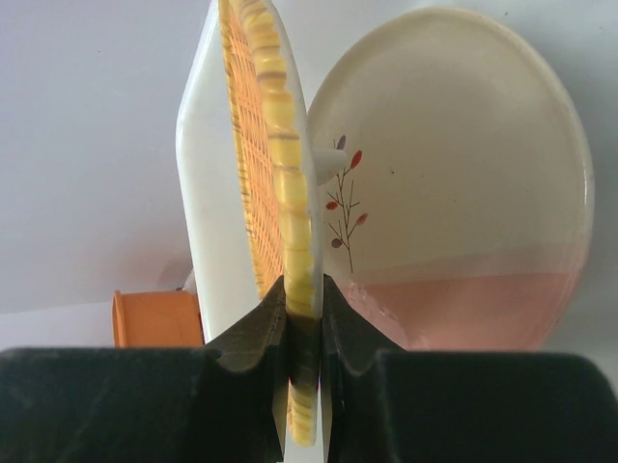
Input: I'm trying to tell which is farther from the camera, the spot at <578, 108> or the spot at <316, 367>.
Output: spot at <578, 108>
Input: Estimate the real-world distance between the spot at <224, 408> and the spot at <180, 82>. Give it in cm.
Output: 40.9
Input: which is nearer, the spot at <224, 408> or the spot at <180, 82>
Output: spot at <224, 408>
